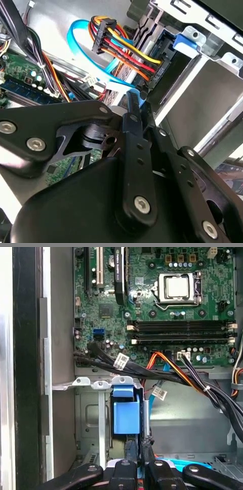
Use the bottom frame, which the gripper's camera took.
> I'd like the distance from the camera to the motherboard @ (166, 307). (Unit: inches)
I'd estimate 11.9 inches.
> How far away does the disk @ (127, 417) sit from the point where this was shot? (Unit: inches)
I'd say 6.5 inches.
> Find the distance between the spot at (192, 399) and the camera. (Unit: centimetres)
Looks like 31.9 centimetres.
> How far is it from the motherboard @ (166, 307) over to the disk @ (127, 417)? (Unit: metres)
I get 0.201 metres.
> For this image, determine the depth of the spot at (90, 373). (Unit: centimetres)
The spot at (90, 373) sits about 31.6 centimetres away.
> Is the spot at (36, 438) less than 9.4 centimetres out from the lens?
No
